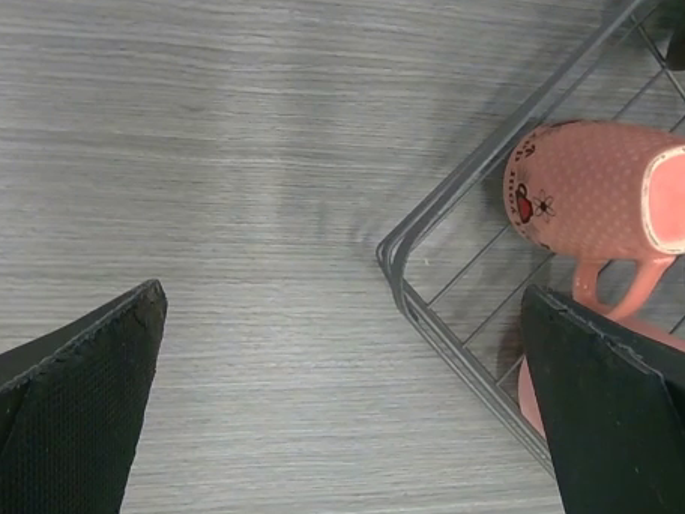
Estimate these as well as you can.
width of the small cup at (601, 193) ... 7.8 cm.
